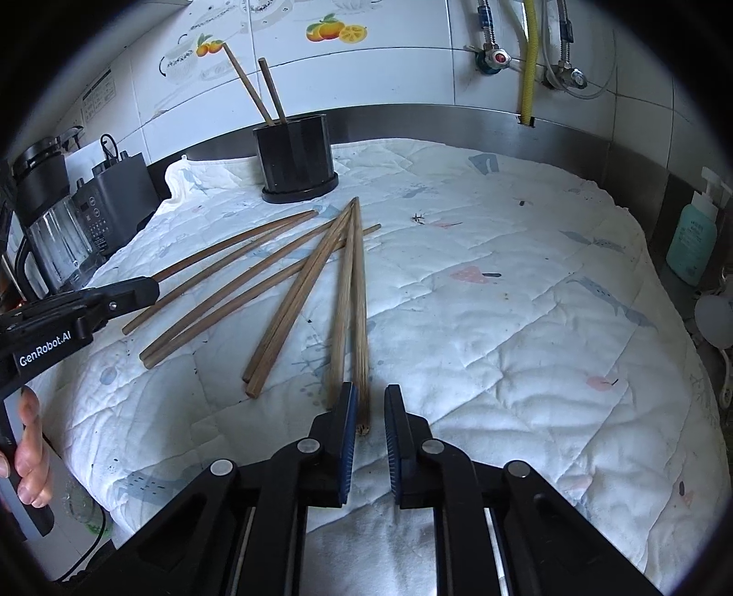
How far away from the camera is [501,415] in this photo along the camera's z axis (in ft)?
0.384

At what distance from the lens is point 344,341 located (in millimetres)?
157

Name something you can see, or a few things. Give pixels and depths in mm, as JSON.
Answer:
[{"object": "quilted cloth", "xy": [504, 321], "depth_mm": 160}]

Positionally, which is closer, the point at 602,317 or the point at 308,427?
the point at 308,427

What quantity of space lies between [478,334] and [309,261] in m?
0.140

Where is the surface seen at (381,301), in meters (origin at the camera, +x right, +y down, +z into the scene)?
(0.009, -0.010, 0.183)

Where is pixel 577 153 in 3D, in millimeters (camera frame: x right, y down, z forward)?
(372, -289, 329)

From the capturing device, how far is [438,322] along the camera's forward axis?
16.3 centimetres

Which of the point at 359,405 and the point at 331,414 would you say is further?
the point at 359,405

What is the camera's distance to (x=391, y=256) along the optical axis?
0.222 meters

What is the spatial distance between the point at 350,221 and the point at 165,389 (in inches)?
8.71

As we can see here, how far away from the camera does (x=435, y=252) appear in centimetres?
22.2

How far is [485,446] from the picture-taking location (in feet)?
0.351

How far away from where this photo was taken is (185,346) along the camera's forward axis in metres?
0.170

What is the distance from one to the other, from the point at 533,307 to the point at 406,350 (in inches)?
3.72

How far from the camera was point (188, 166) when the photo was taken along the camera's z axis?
425 millimetres

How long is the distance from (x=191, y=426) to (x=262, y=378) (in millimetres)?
52

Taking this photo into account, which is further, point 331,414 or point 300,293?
point 300,293
